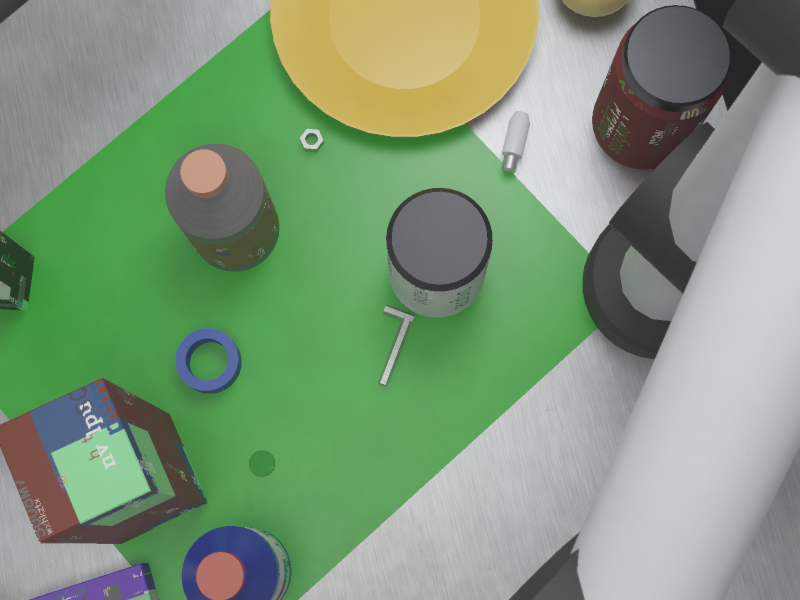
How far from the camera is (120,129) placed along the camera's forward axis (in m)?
1.00

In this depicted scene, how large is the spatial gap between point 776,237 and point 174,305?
1.951 ft

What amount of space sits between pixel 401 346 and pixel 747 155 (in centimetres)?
49.9

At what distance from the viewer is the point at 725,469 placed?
0.49m

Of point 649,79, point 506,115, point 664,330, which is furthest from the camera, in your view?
point 506,115

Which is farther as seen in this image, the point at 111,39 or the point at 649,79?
the point at 111,39

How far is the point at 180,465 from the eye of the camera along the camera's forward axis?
2.915ft

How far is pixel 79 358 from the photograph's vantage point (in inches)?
37.87

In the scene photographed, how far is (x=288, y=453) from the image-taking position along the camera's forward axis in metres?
0.95

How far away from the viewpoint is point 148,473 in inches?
29.59

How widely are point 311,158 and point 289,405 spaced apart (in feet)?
0.65

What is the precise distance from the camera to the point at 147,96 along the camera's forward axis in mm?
1003

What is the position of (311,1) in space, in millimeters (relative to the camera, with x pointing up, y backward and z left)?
(240, -1006, 71)

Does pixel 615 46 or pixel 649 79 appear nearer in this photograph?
pixel 649 79

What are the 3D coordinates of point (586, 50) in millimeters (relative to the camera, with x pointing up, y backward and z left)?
(200, -1006, -150)

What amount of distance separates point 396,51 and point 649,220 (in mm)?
326

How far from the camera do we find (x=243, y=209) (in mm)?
863

